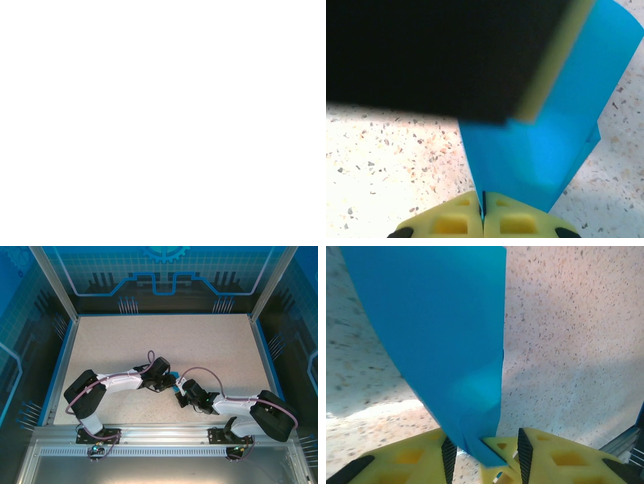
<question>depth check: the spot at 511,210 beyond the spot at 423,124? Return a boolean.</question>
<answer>false</answer>
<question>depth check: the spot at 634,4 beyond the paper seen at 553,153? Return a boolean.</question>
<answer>true</answer>
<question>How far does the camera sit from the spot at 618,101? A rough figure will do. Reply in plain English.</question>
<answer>The image puts the spot at 618,101 at a depth of 5 in.</answer>
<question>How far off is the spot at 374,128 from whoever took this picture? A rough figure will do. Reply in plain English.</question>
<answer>The distance from the camera to the spot at 374,128 is 5 in.</answer>
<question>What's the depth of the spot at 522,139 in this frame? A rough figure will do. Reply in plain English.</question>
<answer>The spot at 522,139 is at a depth of 5 in.</answer>
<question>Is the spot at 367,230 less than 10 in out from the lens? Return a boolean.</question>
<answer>true</answer>
